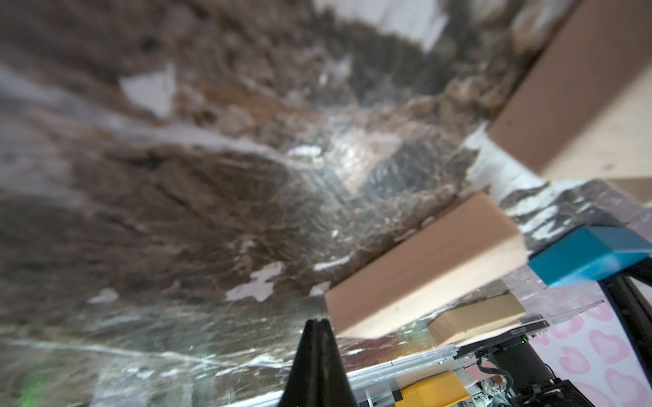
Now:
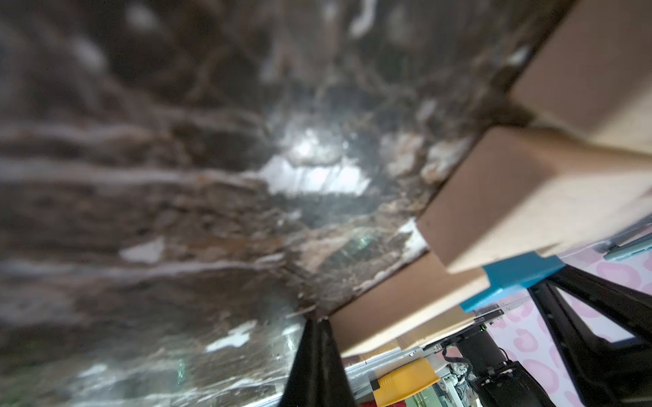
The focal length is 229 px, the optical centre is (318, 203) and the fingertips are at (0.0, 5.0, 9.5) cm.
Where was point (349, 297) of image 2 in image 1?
[386, 249]
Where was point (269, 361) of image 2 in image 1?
[291, 334]
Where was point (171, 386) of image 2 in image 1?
[188, 345]
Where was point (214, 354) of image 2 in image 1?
[234, 306]
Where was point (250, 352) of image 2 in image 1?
[273, 314]
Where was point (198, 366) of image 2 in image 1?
[216, 321]
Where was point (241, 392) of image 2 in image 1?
[260, 374]
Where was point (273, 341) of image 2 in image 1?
[298, 304]
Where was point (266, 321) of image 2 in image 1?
[292, 267]
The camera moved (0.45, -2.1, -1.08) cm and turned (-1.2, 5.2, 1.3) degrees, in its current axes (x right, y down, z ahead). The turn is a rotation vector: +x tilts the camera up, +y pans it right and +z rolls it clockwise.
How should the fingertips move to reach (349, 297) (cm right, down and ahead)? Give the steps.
Same point in image 1: (386, 249)
Lens distortion: small
Corrected for the turn = (386, 249) rotated by (1.2, -5.2, -1.3) degrees = (365, 242)
Disparity in y = 242 − 297 = -55 px
Pixels from centre = 242 − 203 = 39 px
Depth = (focal length × move down − pixels from centre × move ahead) ÷ disparity = (229 × (-2.1) − 39 × (-1.08)) ÷ (-55) = (-480.9 − (-42.12)) ÷ (-55) = -438.78 ÷ (-55) = 8.0 cm
Right of the camera ≈ 1.1 cm
Down from the camera ≈ 3.1 cm
Offset = (right, down, depth) − fingertips = (1.1, 3.1, 8.0) − (0.0, 5.0, 9.5) = (1.1, -1.9, -1.5) cm
Is that point where the fingertips would close? no
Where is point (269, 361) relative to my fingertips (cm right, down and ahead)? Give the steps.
Same point in image 1: (291, 334)
Lens distortion: small
Corrected for the turn = (291, 334) rotated by (1.2, -5.2, -1.3) degrees = (273, 330)
Disparity in y = 330 − 361 = -31 px
Pixels from centre = 330 − 203 = 127 px
Depth = (focal length × move down − pixels from centre × move ahead) ÷ disparity = (229 × (-2.1) − 127 × (-1.08)) ÷ (-31) = (-480.9 − (-137.16)) ÷ (-31) = -343.74 ÷ (-31) = 11.1 cm
Right of the camera ≈ -2.4 cm
Down from the camera ≈ 7.2 cm
Offset = (right, down, depth) − fingertips = (-2.4, 7.2, 11.1) − (0.0, 5.0, 9.5) = (-2.4, 2.2, 1.6) cm
Is that point where the fingertips would close? no
